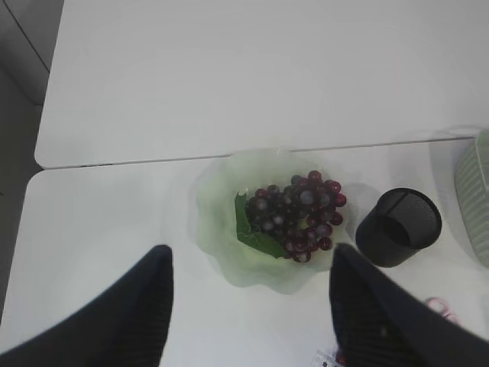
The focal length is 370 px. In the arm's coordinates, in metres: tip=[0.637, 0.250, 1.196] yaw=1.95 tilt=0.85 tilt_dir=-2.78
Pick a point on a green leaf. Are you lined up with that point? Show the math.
Green leaf: at (262, 242)
Spot straight below the gripper: (238, 346)
Gap right in the image ≈ 0.031 m
Gap up in the image ≈ 0.129 m
Image right, in the arm's axes = (cos(yaw), sin(yaw)) = (cos(1.95), sin(1.95)) = (-0.370, 0.929)
Image up, in the arm's axes = (-sin(yaw), cos(yaw)) = (-0.929, -0.370)
Move = gap right × image right + gap up × image up = 0.031 × (-0.370, 0.929) + 0.129 × (-0.929, -0.370) = (-0.131, -0.019) m
Target = tip + move = (0.637, 0.250) + (-0.131, -0.019) = (0.506, 0.231) m
Length of the move = √((-0.131)² + (-0.019)²) = 0.132 m
Lined up (within 0.02 m)? 0.132 ≥ 0.02, so no
